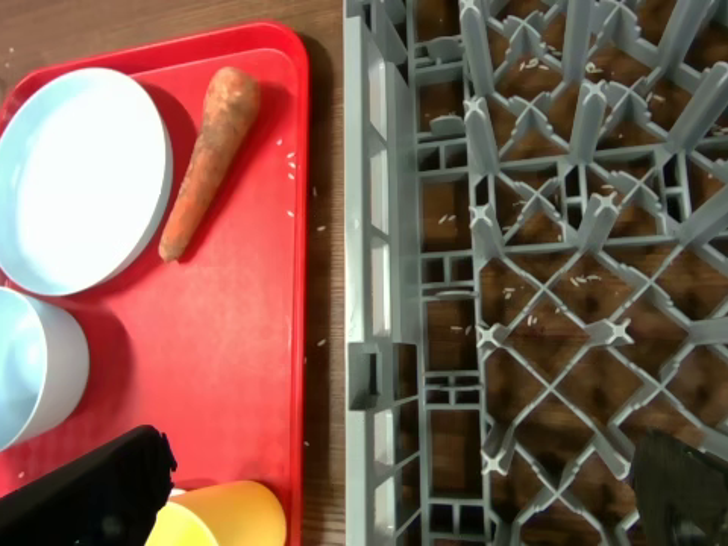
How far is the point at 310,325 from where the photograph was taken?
33.3 centimetres

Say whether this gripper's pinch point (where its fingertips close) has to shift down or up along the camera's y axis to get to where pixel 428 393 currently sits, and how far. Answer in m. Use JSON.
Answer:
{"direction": "down", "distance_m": 0.037}

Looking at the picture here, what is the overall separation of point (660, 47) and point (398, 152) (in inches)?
6.19

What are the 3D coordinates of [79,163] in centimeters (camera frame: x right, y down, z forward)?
(-23.5, -9.1, 42.3)

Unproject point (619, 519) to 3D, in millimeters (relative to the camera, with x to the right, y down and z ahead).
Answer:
(136, 131, 251)

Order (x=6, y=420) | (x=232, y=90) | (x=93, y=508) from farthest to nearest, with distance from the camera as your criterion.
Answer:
(x=6, y=420), (x=232, y=90), (x=93, y=508)

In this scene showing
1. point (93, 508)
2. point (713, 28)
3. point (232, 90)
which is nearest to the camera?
point (93, 508)

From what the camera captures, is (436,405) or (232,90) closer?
(436,405)

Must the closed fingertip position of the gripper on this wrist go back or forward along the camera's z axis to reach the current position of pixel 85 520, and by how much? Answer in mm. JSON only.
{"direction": "back", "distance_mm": 20}

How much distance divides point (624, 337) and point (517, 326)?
86 millimetres

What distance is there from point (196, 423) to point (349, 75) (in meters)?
0.254

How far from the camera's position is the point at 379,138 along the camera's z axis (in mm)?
256

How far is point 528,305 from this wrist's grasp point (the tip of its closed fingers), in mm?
202

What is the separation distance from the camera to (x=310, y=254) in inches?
13.44

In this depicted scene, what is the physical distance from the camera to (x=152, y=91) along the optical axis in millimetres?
411

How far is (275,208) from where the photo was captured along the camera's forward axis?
0.356 meters

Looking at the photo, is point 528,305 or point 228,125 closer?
point 528,305

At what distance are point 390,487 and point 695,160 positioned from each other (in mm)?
237

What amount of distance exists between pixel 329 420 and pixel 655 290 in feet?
0.681

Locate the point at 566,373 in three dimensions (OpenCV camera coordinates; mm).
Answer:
(115, 57, 271)

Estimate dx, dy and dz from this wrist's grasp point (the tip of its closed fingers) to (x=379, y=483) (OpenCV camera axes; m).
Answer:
(0.001, 0.060, 0.127)

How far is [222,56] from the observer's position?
39.3cm

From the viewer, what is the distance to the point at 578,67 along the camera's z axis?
26.8cm

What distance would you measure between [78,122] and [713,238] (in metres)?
0.478

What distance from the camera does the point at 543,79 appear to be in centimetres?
29.5

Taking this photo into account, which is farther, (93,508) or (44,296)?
(44,296)

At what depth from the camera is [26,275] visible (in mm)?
411
